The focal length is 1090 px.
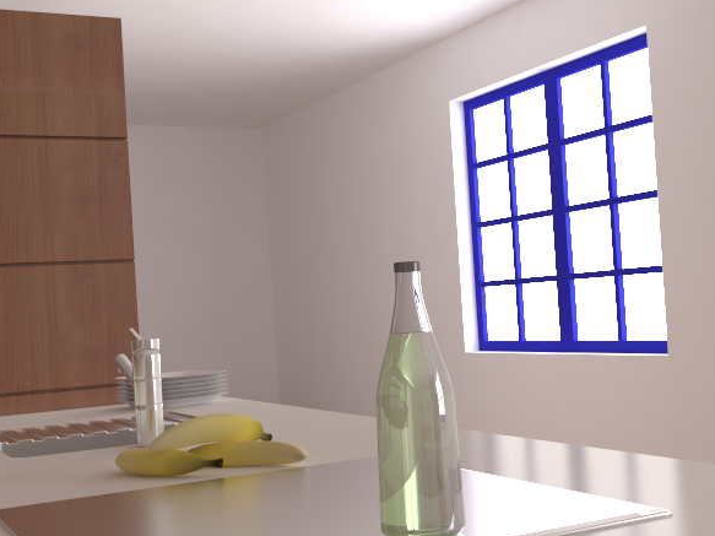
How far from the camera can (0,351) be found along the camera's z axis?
345cm

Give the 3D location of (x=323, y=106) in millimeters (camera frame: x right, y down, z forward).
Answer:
(-239, -1149, 7791)

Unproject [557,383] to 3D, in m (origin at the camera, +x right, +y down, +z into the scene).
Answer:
(0.99, 0.57, 5.32)

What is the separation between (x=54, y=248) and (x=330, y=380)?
14.7ft

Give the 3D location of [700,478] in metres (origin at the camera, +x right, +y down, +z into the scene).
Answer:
(0.36, 0.22, 1.10)

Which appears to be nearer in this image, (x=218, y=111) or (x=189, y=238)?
(x=218, y=111)

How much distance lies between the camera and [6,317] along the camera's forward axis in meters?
3.46

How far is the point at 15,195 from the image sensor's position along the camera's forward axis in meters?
3.49

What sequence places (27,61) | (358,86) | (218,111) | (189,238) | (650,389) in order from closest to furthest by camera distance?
1. (27,61)
2. (650,389)
3. (358,86)
4. (218,111)
5. (189,238)

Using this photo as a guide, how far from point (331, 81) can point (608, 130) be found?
2623 millimetres

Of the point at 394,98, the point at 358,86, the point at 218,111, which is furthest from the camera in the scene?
the point at 218,111

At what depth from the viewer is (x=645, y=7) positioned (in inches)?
182

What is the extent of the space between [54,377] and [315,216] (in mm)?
4589

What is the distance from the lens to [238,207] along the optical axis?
28.8 ft

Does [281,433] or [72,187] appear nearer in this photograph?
[281,433]

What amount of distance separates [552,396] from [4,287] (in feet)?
9.40

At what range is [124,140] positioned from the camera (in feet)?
12.0

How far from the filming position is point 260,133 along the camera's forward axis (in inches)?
350

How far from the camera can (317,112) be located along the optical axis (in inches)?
311

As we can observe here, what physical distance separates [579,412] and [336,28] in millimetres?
2406

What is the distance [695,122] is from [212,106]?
4.27 meters

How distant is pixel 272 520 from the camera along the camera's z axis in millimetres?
1028

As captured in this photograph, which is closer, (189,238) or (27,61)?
(27,61)
